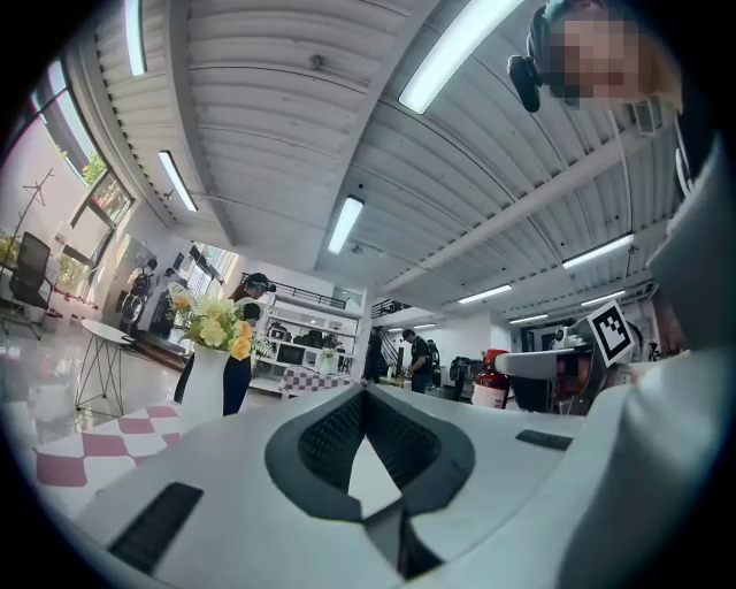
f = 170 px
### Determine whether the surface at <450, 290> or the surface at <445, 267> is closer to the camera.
the surface at <445, 267>

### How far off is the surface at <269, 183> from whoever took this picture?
around 1.94 meters

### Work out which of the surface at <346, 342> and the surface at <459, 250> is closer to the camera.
the surface at <459, 250>

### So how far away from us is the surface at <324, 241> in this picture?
around 3.11 meters

